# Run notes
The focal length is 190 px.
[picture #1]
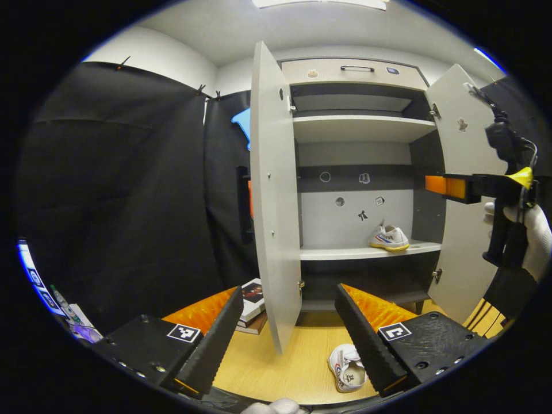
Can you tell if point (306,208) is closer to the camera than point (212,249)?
yes
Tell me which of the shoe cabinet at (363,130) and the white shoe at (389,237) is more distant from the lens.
shoe cabinet
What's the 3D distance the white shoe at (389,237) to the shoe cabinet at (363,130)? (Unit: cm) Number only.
37.5
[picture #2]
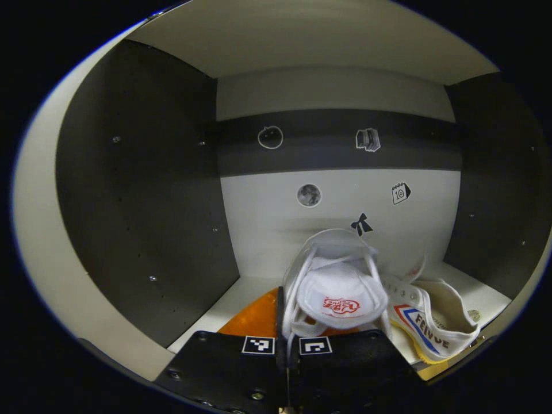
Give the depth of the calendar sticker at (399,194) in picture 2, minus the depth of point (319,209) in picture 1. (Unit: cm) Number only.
-37.0
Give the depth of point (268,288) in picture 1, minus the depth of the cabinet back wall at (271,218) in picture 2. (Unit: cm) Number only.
-8.1
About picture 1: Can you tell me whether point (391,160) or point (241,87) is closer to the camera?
point (391,160)
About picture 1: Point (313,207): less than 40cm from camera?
no
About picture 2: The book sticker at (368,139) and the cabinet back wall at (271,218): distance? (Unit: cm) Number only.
23.0
